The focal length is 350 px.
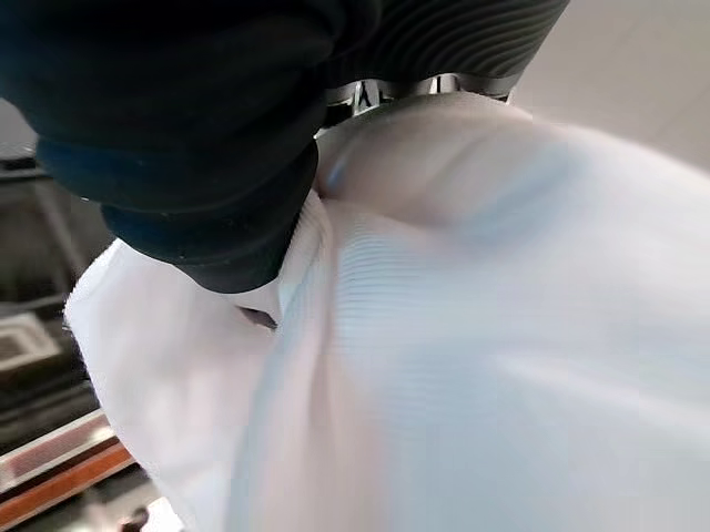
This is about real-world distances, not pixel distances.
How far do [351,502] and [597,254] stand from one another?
0.242 ft

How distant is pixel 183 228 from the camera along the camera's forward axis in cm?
7.1

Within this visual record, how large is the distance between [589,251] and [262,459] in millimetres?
85

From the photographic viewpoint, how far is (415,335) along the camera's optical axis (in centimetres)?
7.7

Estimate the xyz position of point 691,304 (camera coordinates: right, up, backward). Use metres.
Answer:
(0.067, -0.004, -0.066)

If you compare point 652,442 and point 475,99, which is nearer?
point 652,442

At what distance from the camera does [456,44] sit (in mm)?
78

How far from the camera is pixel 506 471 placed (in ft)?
0.21

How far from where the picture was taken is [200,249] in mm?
71

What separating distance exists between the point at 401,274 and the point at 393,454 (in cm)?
3.9

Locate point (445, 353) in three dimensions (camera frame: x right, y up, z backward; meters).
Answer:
(0.023, -0.015, -0.075)

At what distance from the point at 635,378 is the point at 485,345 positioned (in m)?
0.03

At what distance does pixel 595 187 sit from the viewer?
2.97 inches

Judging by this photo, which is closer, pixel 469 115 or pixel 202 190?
pixel 202 190

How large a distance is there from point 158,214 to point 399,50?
0.210ft

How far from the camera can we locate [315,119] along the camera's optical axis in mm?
70

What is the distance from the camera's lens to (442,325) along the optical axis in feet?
0.25

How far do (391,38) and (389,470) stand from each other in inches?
3.65

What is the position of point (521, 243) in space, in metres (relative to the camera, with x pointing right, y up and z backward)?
(0.040, 0.009, -0.077)

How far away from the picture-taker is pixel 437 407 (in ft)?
0.24

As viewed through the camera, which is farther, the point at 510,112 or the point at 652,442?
the point at 510,112
